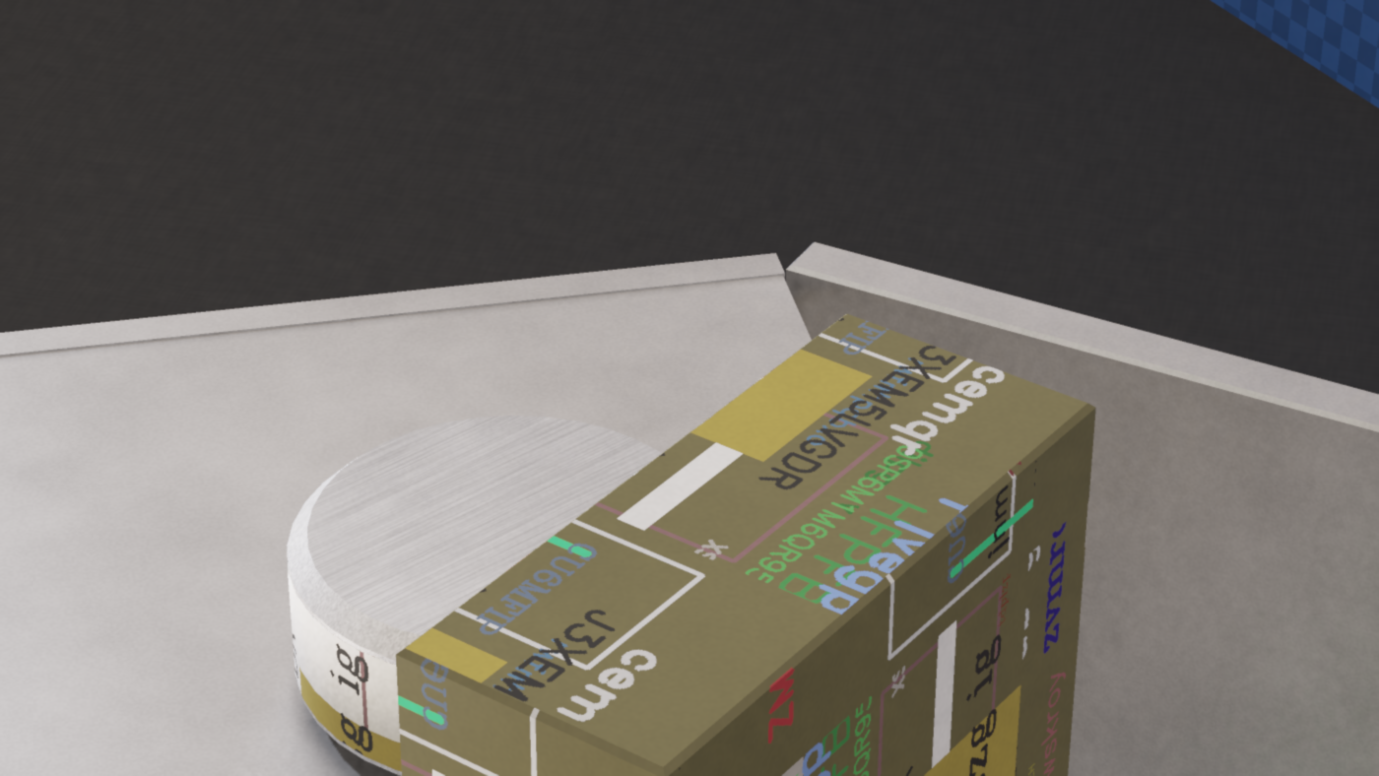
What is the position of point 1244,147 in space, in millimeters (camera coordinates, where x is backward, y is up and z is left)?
(-3984, 269, -621)

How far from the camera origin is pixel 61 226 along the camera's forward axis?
12.563 feet

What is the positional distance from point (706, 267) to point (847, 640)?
417mm

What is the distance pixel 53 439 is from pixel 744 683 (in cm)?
39.3

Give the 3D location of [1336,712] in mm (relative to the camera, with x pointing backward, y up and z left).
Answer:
(-820, -75, -149)

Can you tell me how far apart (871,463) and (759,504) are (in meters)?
0.017

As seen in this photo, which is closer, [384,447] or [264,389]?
[384,447]

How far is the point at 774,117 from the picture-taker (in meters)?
4.040

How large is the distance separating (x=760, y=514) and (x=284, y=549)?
1.037ft

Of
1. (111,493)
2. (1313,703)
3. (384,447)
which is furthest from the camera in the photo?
(1313,703)

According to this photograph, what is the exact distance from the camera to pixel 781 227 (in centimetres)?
383.0

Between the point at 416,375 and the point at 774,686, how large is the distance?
1.291 ft

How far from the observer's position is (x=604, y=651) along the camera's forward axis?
0.412 m

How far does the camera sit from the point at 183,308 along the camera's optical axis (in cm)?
368.6

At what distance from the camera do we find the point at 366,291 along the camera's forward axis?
3.717m

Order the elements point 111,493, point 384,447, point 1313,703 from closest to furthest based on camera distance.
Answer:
point 384,447
point 111,493
point 1313,703

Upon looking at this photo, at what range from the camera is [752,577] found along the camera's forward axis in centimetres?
42.4

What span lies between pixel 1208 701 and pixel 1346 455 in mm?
82

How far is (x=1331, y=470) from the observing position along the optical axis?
2.586 feet

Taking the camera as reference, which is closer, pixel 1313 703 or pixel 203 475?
pixel 203 475

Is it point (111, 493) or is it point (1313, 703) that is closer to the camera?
point (111, 493)

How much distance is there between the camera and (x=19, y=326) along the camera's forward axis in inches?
143.94

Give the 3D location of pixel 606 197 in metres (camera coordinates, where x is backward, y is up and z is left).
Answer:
(-3.885, 0.208, 0.091)
